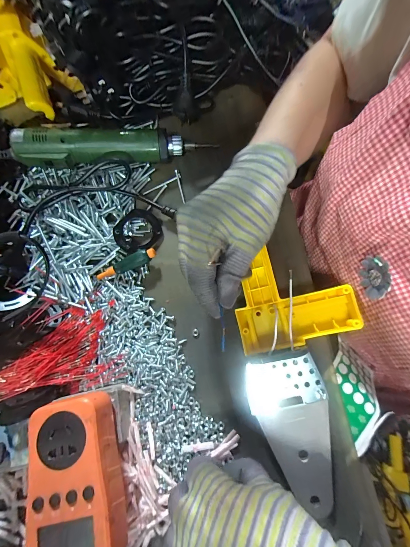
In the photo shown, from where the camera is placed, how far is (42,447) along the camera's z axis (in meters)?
0.20

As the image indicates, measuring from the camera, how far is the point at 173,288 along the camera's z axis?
0.971 ft

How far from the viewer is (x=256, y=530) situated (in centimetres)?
14.9

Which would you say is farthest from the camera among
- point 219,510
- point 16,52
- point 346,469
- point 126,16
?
point 16,52

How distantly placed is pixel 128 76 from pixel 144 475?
1.478 feet

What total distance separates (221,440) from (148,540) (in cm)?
10.4

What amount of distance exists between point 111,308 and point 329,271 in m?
0.26

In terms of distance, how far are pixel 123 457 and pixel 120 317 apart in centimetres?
13.5

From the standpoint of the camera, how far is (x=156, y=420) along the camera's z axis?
248mm

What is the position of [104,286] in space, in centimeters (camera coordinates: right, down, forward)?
(-12.2, 1.6, 30.5)

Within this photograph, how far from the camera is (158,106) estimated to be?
343 millimetres

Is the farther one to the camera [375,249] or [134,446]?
[134,446]

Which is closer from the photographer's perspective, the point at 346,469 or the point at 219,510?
the point at 219,510

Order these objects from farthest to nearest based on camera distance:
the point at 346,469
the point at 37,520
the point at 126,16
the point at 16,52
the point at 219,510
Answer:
the point at 16,52 → the point at 126,16 → the point at 346,469 → the point at 37,520 → the point at 219,510

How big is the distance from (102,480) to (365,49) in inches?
16.87

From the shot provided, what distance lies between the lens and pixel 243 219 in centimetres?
18.5

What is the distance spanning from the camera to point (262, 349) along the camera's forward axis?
25.2cm

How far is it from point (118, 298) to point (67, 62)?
28.0 centimetres

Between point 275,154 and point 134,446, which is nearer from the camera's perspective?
point 275,154

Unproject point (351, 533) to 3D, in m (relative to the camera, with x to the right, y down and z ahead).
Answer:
(0.122, 0.217, 0.200)

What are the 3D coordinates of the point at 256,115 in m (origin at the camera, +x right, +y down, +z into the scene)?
(0.077, -0.233, 0.360)

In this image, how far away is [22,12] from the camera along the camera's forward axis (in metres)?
0.32

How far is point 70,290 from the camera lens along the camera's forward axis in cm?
29.7
